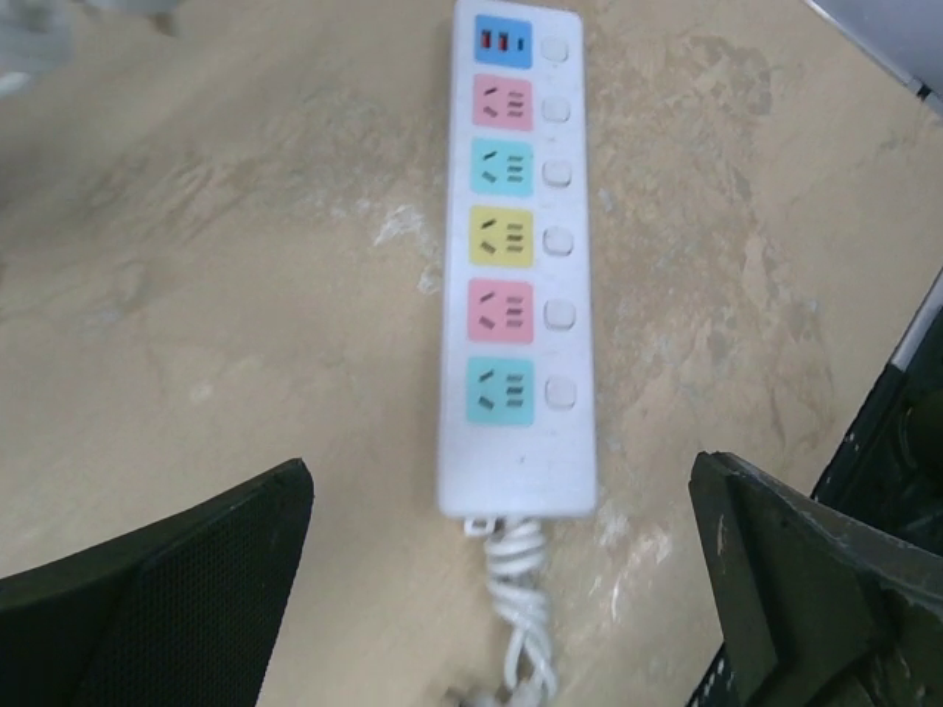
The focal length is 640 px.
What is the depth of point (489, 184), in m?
0.345
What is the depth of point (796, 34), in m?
0.467
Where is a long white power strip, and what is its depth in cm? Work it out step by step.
Pixel: (516, 455)
Endpoints: (442, 353), (591, 353)
Apparent span = 591 - 442 = 149 px
Actual span ≈ 7.7 cm
Depth = focal length · actual span / apparent span = 640 · 7.7 / 149 = 33.1 cm
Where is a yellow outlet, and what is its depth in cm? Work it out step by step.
Pixel: (498, 224)
Endpoints: (470, 237), (532, 237)
Apparent span = 532 - 470 = 62 px
Actual span ≈ 3.3 cm
Depth = focal length · actual span / apparent span = 640 · 3.3 / 62 = 34.1 cm
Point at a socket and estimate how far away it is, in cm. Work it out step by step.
Pixel: (498, 298)
Endpoints: (467, 310), (531, 310)
Apparent span = 531 - 467 = 64 px
Actual span ≈ 3.3 cm
Depth = focal length · actual span / apparent span = 640 · 3.3 / 64 = 33.0 cm
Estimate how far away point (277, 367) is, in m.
0.326
